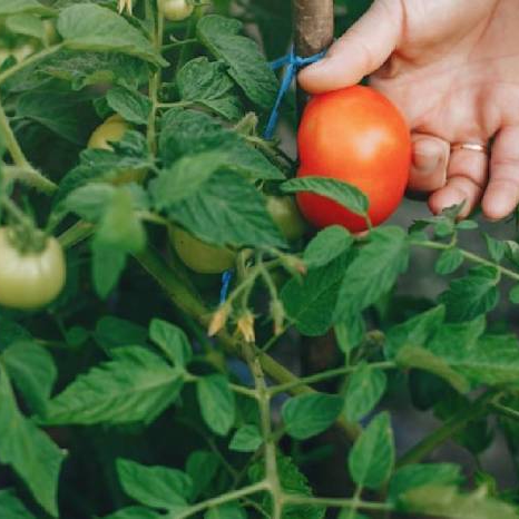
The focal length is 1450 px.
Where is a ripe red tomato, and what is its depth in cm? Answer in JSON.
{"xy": [354, 154], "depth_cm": 87.2}
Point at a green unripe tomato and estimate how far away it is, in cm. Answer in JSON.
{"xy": [21, 272], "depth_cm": 71.7}
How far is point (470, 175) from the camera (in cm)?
101.6
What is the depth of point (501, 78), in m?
1.040
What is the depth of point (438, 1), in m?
0.992
